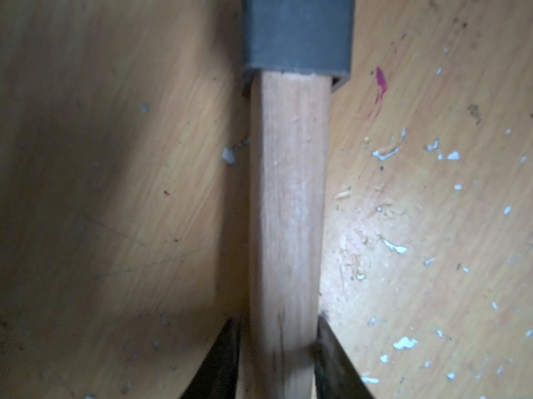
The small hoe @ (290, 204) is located 5 centimeters from the end effector's fingertips.
